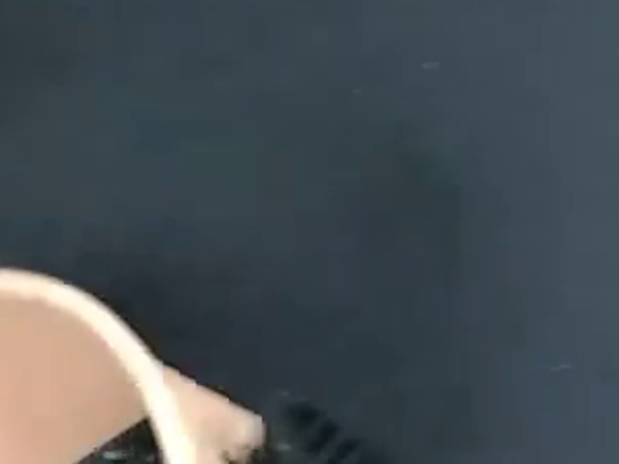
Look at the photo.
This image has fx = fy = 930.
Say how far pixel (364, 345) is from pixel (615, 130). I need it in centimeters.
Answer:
10.0 cm
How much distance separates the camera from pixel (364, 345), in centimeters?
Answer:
That's 21.3 cm.
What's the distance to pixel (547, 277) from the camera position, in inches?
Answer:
Maybe 9.7 in.
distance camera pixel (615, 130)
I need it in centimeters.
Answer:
It's 26.1 cm away.
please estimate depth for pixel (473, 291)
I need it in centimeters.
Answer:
I'd say 23.2 cm.
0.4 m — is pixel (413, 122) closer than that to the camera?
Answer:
yes
